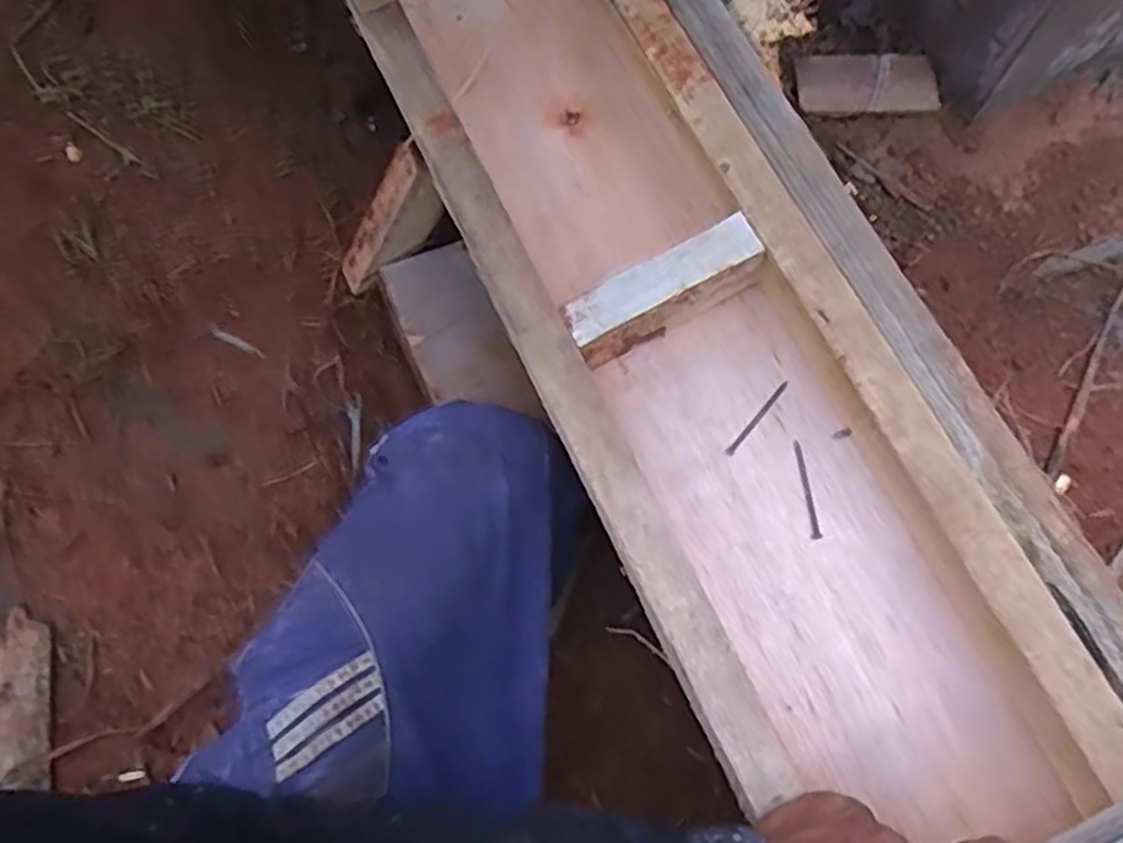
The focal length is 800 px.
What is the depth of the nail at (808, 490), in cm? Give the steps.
Endpoints: (798, 442), (817, 540)
Real size: about 7.4 cm
Apparent size = sqrt((817 - 798)^2 + (540 - 442)^2) = 100 px
Depth = focal length * real size / apparent size = 800 * 7.4 / 100 = 59.2 cm
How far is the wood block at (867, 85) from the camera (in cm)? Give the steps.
Endpoints: (797, 86), (936, 83)
Real size: about 17.9 cm
Apparent size = sqrt((936 - 797)^2 + (86 - 83)^2) = 139 px
Depth = focal length * real size / apparent size = 800 * 17.9 / 139 = 103.0 cm
